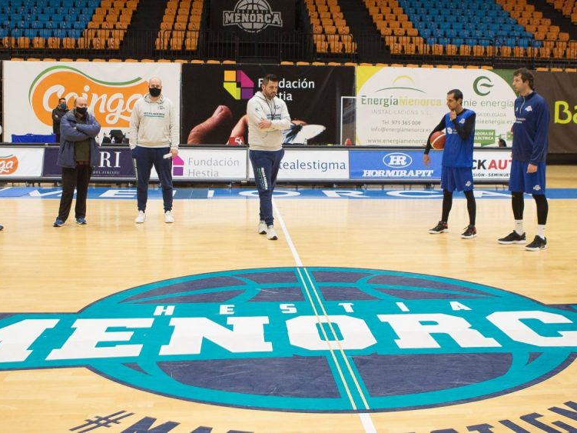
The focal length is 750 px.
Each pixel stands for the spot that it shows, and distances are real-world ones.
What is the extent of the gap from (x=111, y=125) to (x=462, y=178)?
44.3ft

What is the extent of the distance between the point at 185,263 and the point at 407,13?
20.2 meters

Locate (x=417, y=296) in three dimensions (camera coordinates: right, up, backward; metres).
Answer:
(1.08, -0.67, -6.22)

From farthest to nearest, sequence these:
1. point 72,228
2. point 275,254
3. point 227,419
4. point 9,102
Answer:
point 9,102 > point 72,228 > point 275,254 > point 227,419

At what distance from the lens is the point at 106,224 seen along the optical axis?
10750 millimetres

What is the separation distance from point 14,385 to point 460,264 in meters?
4.93

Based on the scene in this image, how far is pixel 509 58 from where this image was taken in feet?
75.7

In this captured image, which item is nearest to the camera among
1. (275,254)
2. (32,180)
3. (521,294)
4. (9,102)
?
(521,294)

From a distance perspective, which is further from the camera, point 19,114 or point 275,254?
point 19,114

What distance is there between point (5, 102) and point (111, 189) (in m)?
6.91

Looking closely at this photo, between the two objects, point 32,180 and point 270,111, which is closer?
point 270,111

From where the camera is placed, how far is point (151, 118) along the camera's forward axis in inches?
425

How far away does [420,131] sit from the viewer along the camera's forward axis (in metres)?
21.5

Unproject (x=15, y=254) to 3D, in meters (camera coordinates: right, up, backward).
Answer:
(-3.00, -0.41, -8.35)

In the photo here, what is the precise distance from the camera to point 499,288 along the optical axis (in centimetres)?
655

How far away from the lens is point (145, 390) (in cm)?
403

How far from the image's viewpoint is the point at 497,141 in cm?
2150

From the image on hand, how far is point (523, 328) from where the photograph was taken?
17.1 feet

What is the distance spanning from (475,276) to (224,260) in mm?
2617

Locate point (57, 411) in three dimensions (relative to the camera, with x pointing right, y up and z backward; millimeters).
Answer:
(-1140, -963, -3736)

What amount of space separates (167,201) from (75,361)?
6.65 metres

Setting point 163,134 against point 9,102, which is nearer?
point 163,134

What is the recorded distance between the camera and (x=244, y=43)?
2402cm
